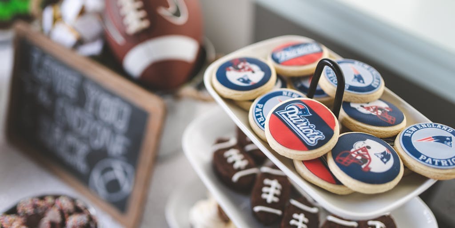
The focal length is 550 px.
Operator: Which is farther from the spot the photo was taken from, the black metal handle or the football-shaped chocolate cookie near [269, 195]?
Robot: football-shaped chocolate cookie
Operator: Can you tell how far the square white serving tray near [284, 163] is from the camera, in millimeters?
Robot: 487
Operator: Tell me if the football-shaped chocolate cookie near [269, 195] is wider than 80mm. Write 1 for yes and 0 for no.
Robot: 0
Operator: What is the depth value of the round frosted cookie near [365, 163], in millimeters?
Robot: 463
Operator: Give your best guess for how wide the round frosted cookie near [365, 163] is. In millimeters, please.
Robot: 63
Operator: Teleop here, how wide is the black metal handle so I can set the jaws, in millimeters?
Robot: 34
